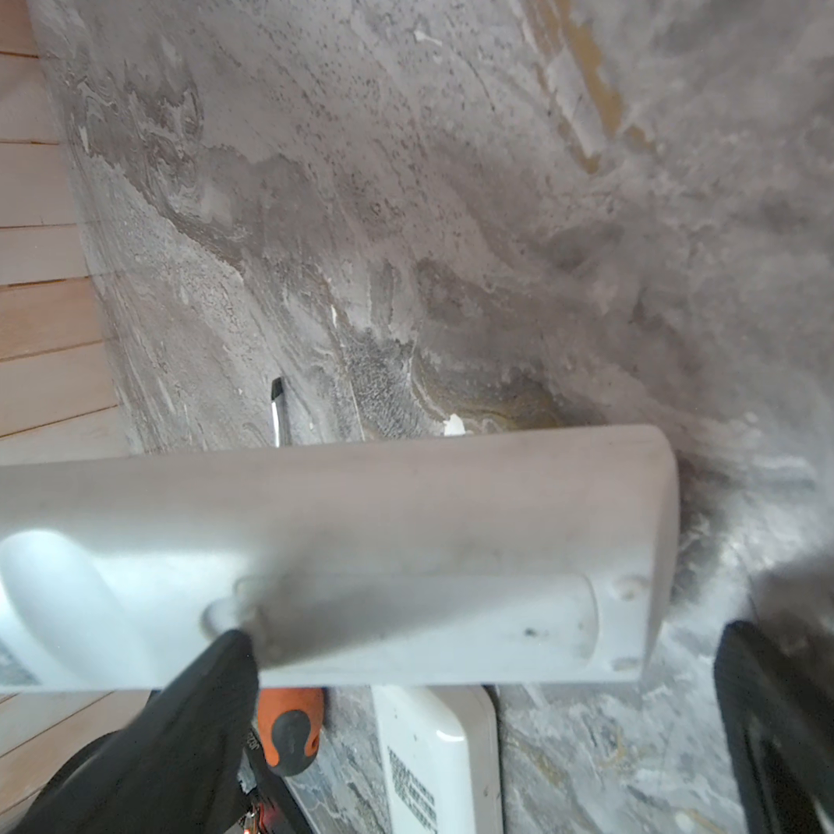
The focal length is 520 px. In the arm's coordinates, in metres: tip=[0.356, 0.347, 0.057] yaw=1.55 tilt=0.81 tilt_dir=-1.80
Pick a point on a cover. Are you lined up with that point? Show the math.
Cover: pixel (430, 618)
Going straight down, the gripper lands at: (476, 656)
Error right in the image ≈ -0.002 m
Error up in the image ≈ 0.011 m
Image right, in the arm's axes = (cos(yaw), sin(yaw)) = (cos(1.55), sin(1.55)) = (0.021, 1.000)
Image up, in the arm's axes = (-sin(yaw), cos(yaw)) = (-1.000, 0.021)
Move = error right × image right + error up × image up = -0.002 × (0.021, 1.000) + 0.011 × (-1.000, 0.021) = (-0.011, -0.002) m
Goal = tip + move = (0.356, 0.347) + (-0.011, -0.002) = (0.345, 0.345) m
Distance to move = √((-0.011)² + (-0.002)²) = 0.011 m
Lined up (within 0.02 m)? 0.011 < 0.02, so yes
